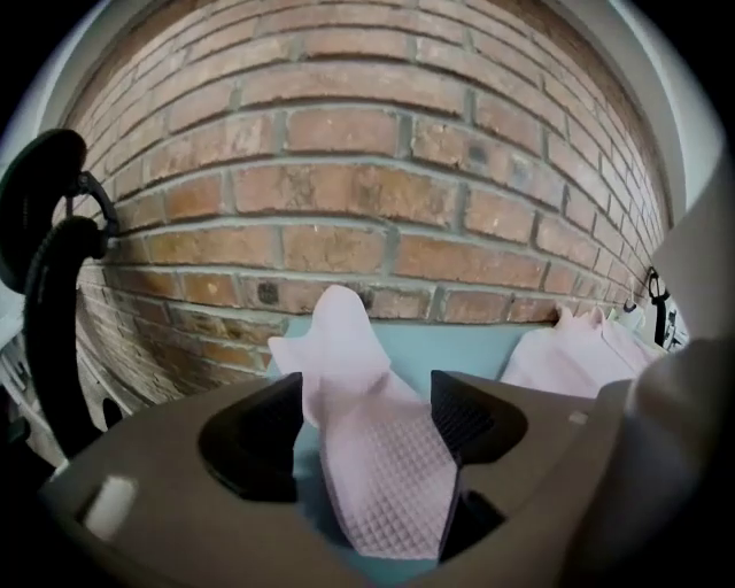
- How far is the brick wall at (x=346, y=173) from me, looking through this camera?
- About 0.140 m
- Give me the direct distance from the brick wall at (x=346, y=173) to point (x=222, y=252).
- About 0.161 m
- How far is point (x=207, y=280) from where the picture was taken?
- About 0.176 m
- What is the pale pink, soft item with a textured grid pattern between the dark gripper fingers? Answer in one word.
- Cloth
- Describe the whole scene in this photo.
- A wide-angle wrist or gripper camera looks over a pale blue-green surface in front of a curved-looking brick wall. Two dark gripper fingers are around a piece of pale pink textured fabric, and more pink fabric lies to the right. A black curved object stands at the left edge.
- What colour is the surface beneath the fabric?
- It is a pale blue-green.
